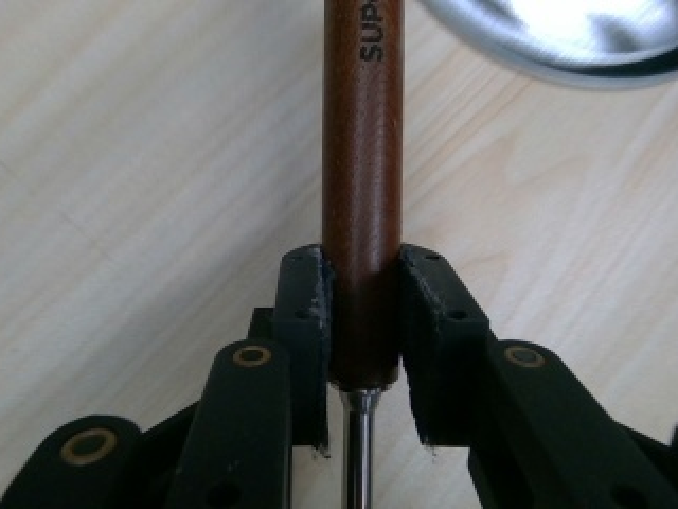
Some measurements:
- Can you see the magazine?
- No.
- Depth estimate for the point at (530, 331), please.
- Around 13.8 centimetres.
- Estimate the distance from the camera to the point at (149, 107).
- Around 13.1 centimetres.
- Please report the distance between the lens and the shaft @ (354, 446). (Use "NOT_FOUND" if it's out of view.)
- Around 9.1 centimetres.
